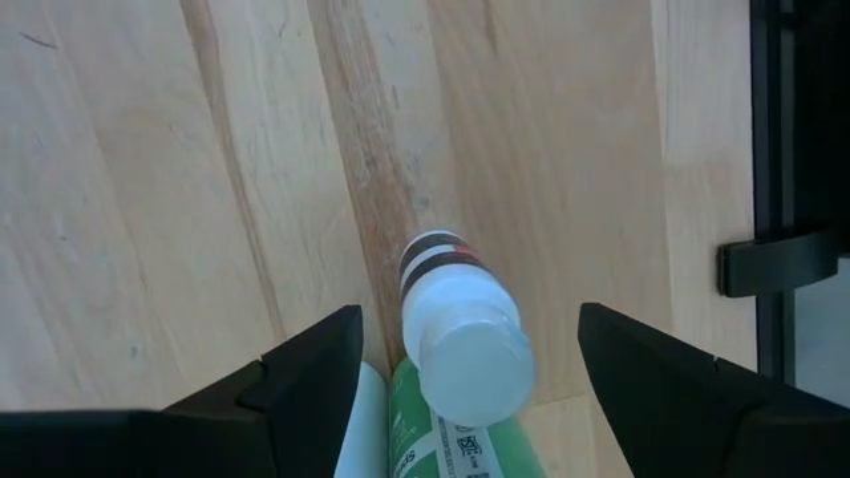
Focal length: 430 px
**For this image, determine the depth of the small white-capped paint bottle at (468, 345). (Unit: inches) Number only.**
3.8

